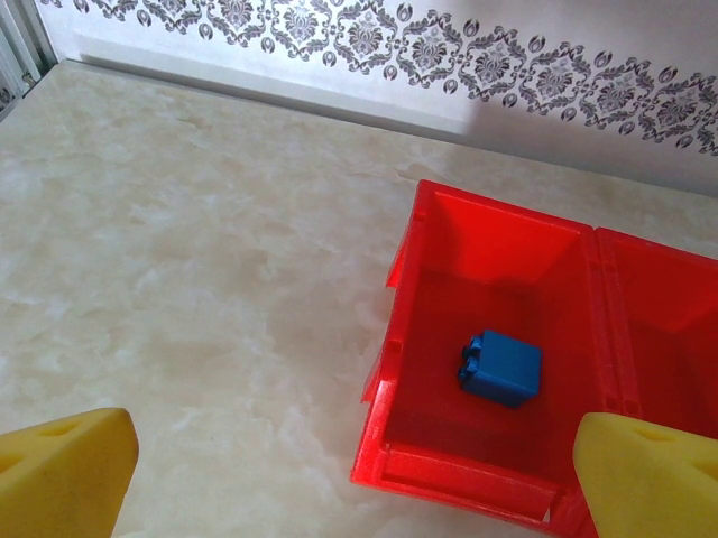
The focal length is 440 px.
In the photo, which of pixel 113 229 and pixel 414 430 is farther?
pixel 113 229

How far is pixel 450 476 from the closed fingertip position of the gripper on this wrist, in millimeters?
158

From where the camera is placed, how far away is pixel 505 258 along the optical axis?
0.316m

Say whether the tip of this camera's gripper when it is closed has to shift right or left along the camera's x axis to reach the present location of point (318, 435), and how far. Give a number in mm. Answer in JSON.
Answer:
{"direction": "left", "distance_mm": 21}

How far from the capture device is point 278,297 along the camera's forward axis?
316 mm

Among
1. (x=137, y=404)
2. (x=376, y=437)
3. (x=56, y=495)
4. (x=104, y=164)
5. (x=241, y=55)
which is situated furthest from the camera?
(x=241, y=55)

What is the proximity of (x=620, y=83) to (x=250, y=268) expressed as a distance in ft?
1.211

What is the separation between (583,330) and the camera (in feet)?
0.823

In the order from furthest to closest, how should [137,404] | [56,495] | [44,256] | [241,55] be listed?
[241,55]
[44,256]
[137,404]
[56,495]

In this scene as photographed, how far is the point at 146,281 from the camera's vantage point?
307mm

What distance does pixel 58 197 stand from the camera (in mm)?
337

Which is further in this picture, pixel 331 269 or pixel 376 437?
pixel 331 269

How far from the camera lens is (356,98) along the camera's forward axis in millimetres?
448

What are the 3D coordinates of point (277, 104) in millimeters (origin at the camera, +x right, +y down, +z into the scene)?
(-77, -174, 456)

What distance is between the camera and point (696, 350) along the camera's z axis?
0.317 m

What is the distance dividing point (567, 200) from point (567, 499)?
0.289 m

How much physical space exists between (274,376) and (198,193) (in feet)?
0.556

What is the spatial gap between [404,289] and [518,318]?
0.136 metres

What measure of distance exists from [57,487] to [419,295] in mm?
276

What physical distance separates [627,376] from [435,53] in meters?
0.316

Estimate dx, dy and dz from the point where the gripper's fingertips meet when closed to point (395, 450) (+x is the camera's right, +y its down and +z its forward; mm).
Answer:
(21, 56, 130)

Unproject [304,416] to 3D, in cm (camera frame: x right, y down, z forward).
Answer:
(-2.9, 8.8, 27.1)

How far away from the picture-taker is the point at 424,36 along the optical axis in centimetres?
39.1

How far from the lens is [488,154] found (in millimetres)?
442

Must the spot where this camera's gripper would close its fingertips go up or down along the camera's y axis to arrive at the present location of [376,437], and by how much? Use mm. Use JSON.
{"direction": "down", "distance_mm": 48}

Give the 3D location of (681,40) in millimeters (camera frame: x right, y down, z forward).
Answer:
(274, -193, 363)

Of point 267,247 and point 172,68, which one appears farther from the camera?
point 172,68
